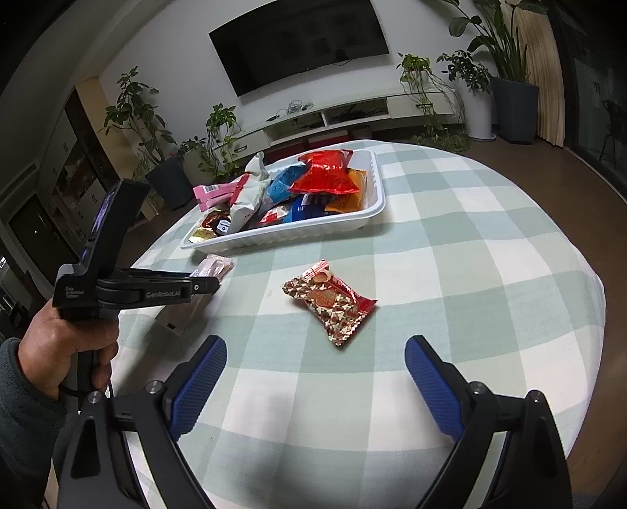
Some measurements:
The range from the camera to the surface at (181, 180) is 209.3 cm.
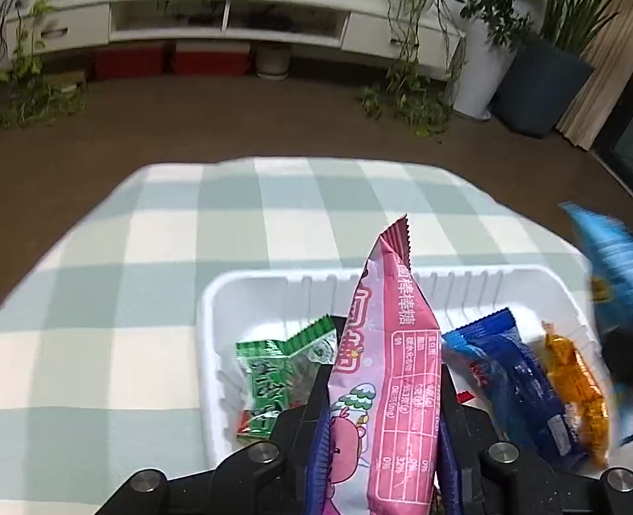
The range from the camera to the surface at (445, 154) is 151.5 cm.
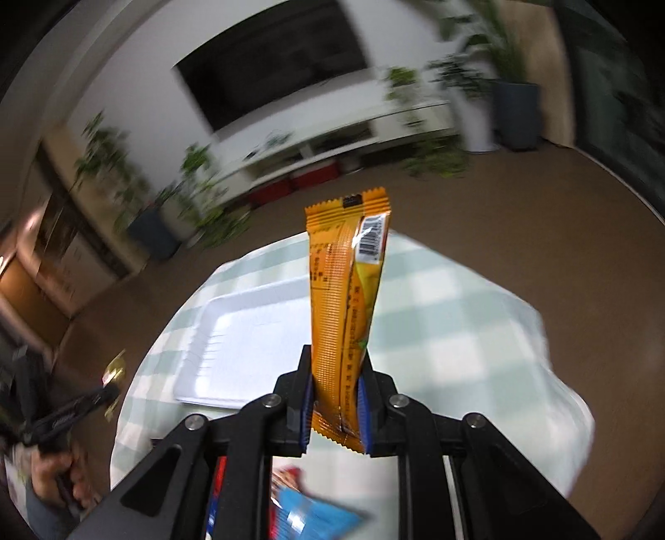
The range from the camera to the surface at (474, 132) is 135.0 cm.
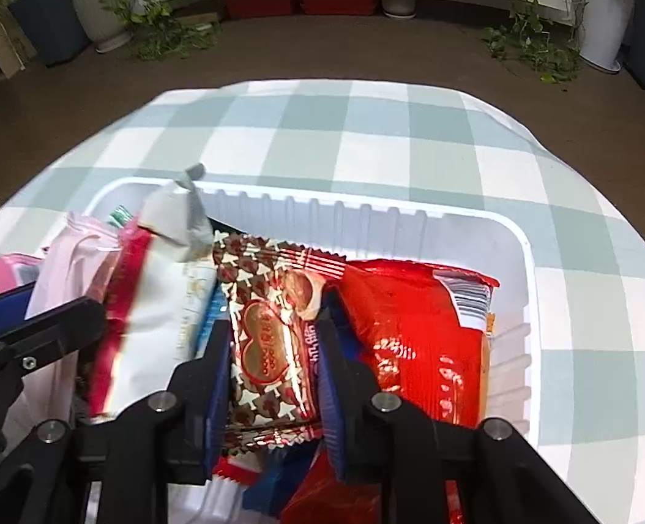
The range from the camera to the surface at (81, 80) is 148.6 cm.
